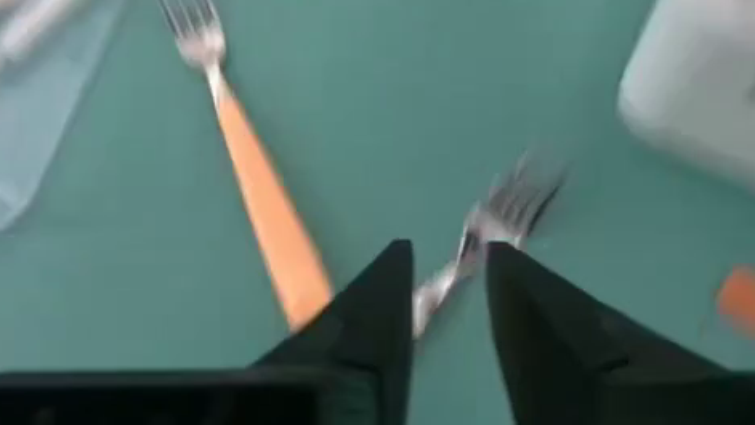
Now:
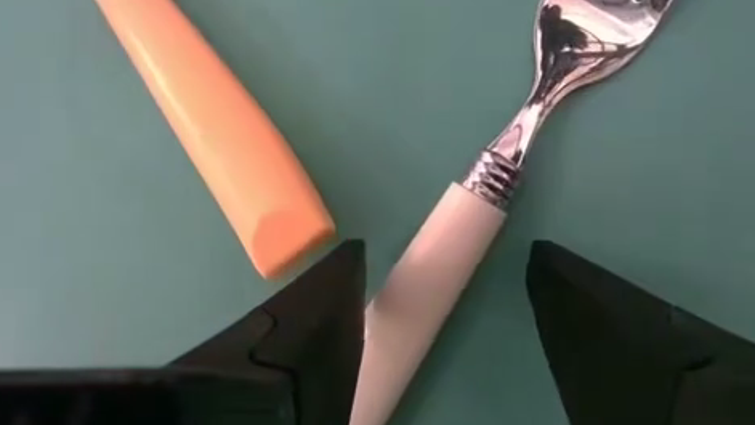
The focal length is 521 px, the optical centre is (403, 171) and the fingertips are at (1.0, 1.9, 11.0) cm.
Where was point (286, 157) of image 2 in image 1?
[319, 266]
